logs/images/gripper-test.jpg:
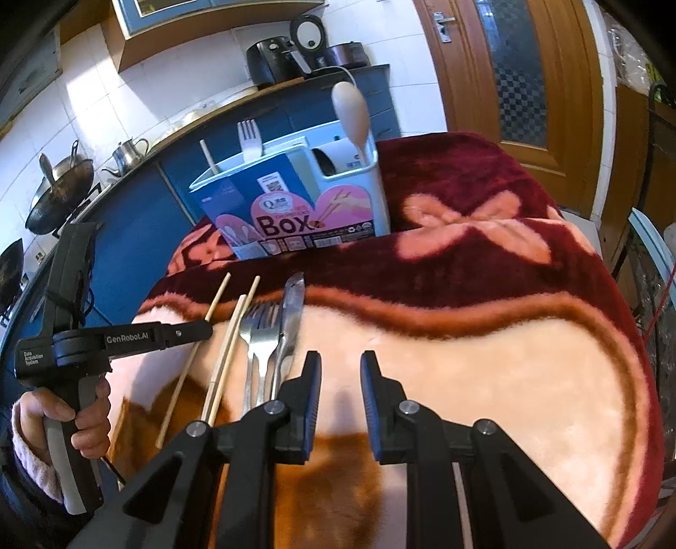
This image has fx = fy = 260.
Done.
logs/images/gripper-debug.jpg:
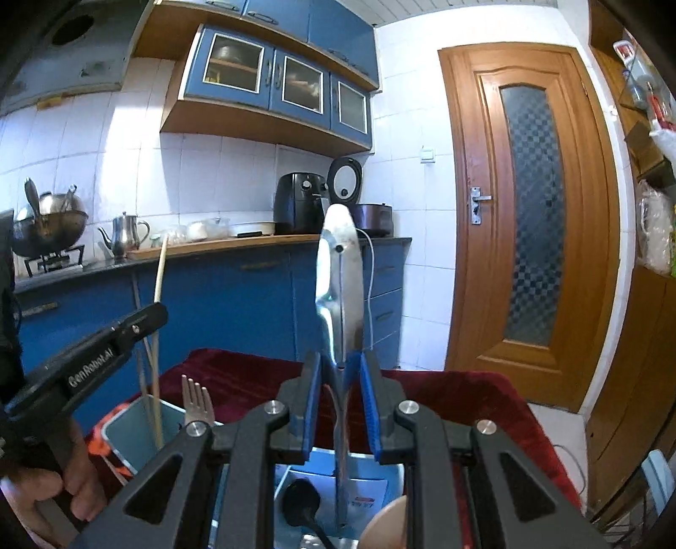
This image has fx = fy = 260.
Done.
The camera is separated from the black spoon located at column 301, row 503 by 11.7 cm.
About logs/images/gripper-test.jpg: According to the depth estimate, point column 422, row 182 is 29.6 cm from the camera.
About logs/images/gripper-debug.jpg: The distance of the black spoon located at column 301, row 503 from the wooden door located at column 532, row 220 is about 128.1 cm.
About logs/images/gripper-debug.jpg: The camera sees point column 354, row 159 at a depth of 145.2 cm.
